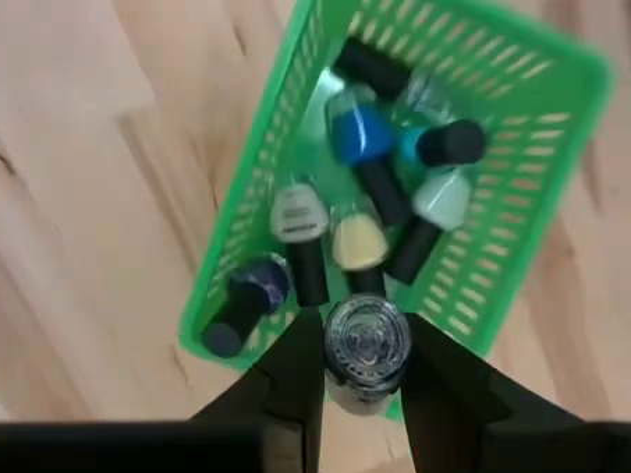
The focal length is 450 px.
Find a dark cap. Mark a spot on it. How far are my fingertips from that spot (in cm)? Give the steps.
Where the fingertips would meet: pixel (362, 329), depth ≈ 10.9 cm
Dark cap: pixel (364, 64), depth ≈ 19.1 cm
Ahead = object depth - fingertip depth = 19.1 - 10.9 = 8.2 cm
Right of the fingertips ≈ 0.9 cm
Down from the fingertips ≈ -9.8 cm
Straight-line distance = √(ahead² + right² + down²) = √(8.2² + 0.9² + (-9.8)²) = 12.8 cm
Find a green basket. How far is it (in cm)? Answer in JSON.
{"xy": [524, 81], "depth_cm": 18.3}
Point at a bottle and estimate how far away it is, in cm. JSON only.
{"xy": [258, 278], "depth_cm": 18.8}
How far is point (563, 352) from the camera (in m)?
0.243
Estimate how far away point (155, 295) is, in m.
0.217
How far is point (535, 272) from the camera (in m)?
0.233
